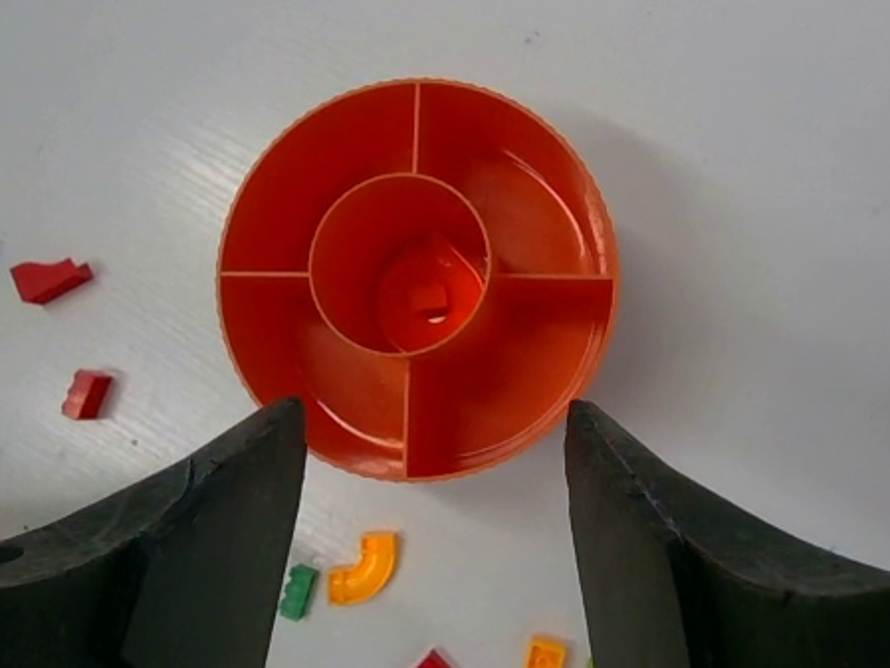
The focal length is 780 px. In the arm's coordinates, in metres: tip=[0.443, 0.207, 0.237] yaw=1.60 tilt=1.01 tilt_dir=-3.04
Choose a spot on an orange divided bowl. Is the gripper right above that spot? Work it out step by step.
Orange divided bowl: at (419, 266)
Going straight down, the gripper lands at: (505, 420)
Offset right in the picture ~ -0.035 m
Offset up in the picture ~ 0.066 m
Picture right, in the arm's axes = (cos(yaw), sin(yaw)) = (cos(1.60), sin(1.60)) = (-0.029, 1.000)
Picture up, in the arm's axes = (-sin(yaw), cos(yaw)) = (-1.000, -0.029)
Move = offset right * picture right + offset up * picture up = -0.035 * (-0.029, 1.000) + 0.066 * (-1.000, -0.029) = (-0.065, -0.037) m
New position = tip + move = (0.443, 0.207) + (-0.065, -0.037) = (0.378, 0.170) m
Distance to move = sqrt((-0.065)**2 + (-0.037)**2) = 0.075 m
Lined up (within 0.02 m)? 0.075 >= 0.02, so no
